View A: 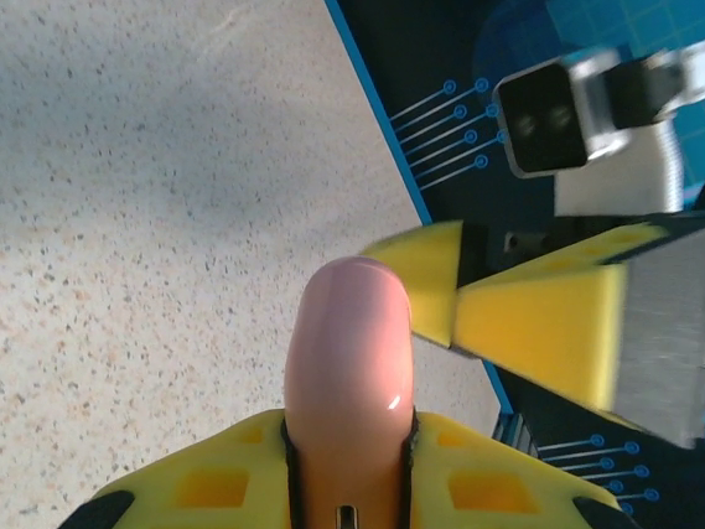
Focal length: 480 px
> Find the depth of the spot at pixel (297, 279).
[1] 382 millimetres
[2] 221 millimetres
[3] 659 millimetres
[1] 382 millimetres
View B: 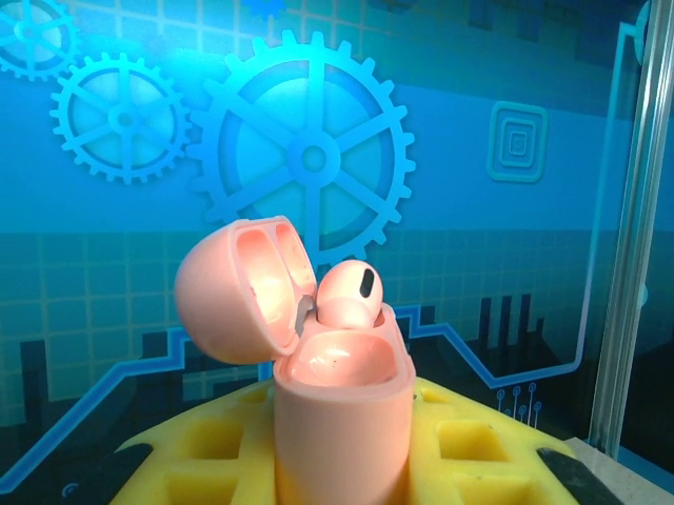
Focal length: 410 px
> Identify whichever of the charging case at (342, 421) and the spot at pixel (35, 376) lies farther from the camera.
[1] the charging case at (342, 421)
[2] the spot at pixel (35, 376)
[2] the spot at pixel (35, 376)
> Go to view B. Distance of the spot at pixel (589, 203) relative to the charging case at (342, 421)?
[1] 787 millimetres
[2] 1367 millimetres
[1] 787 millimetres
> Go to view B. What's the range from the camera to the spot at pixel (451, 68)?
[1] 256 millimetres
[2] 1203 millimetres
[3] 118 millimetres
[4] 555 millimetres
[4] 555 millimetres
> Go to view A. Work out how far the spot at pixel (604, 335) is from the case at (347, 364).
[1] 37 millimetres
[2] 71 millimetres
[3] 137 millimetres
[2] 71 millimetres
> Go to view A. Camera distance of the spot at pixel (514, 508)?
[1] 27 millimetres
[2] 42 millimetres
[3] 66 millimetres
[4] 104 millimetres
[3] 66 millimetres
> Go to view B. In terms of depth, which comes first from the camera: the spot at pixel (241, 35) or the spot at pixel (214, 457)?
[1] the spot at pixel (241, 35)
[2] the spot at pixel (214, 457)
[2] the spot at pixel (214, 457)
